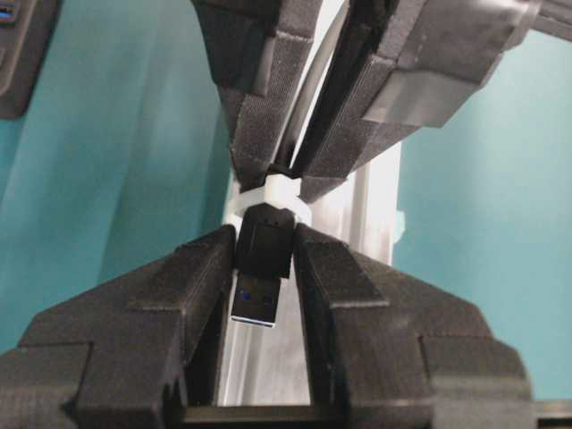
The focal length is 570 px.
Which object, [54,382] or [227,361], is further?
[227,361]

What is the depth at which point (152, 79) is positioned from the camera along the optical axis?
238mm

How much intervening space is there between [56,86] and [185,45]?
0.056 meters

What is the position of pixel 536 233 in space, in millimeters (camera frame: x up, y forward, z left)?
(-9, 228, -105)

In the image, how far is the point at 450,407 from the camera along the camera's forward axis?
0.065 m

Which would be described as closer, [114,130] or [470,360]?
[470,360]

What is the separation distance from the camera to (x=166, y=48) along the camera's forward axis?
0.799 ft

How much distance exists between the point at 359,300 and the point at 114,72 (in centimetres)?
18.4

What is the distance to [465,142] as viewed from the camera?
23.9cm

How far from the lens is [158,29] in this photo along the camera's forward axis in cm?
24.6

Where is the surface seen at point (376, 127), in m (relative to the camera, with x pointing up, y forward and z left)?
(0.018, 0.122, -0.022)

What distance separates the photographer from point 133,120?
23.2 centimetres

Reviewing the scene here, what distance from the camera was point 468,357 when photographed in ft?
0.238

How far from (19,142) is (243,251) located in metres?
0.124

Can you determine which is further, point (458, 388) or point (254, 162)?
point (254, 162)

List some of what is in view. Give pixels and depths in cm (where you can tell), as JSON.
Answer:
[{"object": "white ring", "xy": [276, 195]}, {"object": "USB plug", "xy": [263, 269], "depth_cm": 15.9}]

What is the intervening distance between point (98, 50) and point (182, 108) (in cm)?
4.5

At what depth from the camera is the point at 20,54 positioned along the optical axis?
0.224 meters
